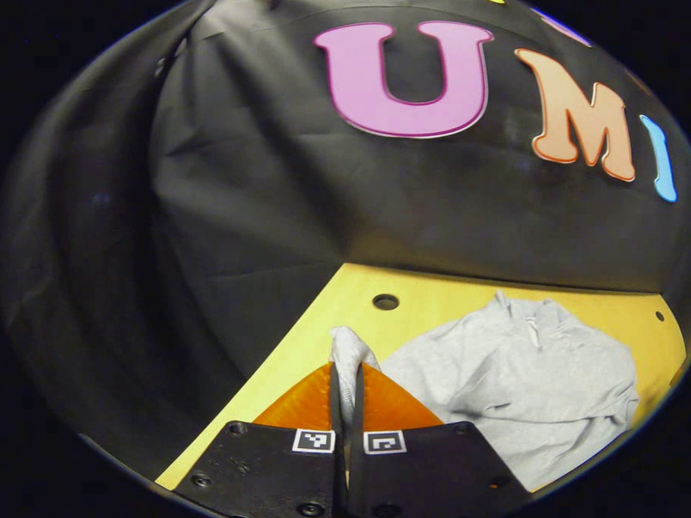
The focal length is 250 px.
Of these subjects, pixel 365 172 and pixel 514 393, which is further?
pixel 365 172

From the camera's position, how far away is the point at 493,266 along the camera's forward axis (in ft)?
1.567

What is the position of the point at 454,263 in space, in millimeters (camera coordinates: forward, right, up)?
(500, 240, -12)

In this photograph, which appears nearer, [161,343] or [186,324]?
[161,343]

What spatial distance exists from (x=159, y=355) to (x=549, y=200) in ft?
3.197

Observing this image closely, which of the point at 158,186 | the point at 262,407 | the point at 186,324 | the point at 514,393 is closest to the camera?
the point at 514,393

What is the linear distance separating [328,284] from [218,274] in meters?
0.286

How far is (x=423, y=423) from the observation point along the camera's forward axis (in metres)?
0.073

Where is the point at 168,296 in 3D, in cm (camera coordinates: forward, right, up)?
(49.6, -45.0, -10.7)

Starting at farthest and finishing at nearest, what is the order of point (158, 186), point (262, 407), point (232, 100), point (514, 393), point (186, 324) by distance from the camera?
point (186, 324), point (158, 186), point (232, 100), point (262, 407), point (514, 393)

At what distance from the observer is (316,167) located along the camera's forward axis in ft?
1.446

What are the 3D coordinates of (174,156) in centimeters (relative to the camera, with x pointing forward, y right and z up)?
(39.6, -37.8, 25.7)

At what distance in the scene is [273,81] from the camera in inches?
13.35

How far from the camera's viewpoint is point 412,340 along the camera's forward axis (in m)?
0.357

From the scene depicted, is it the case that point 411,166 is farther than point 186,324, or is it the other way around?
point 186,324

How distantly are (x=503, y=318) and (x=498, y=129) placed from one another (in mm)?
388

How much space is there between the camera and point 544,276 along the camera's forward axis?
0.447 meters

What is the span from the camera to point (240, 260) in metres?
0.544

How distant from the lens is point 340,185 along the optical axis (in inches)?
17.90

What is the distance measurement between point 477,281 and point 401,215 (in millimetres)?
254

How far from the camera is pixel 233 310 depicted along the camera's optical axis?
0.616 m

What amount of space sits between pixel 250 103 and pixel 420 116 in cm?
32.9

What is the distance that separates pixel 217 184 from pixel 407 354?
0.518 meters
